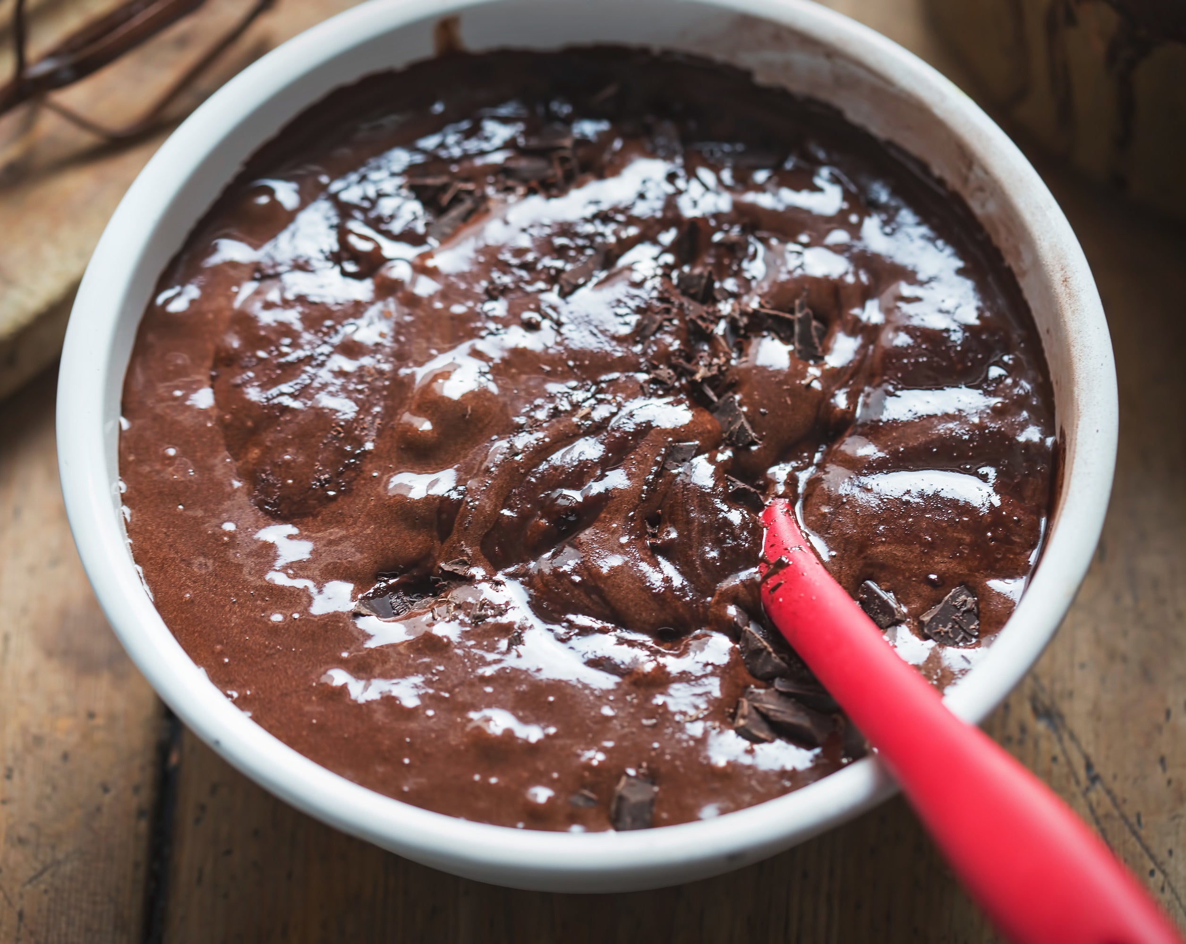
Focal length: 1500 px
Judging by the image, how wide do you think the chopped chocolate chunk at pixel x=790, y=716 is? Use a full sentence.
Edge to edge, the chopped chocolate chunk at pixel x=790, y=716 spans 0.008 m.
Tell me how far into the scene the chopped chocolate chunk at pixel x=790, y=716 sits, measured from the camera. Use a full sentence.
The depth of the chopped chocolate chunk at pixel x=790, y=716 is 0.323 m.
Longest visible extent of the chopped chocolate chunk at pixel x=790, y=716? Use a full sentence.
Taking its longest dimension, the chopped chocolate chunk at pixel x=790, y=716 measures about 0.020 m.
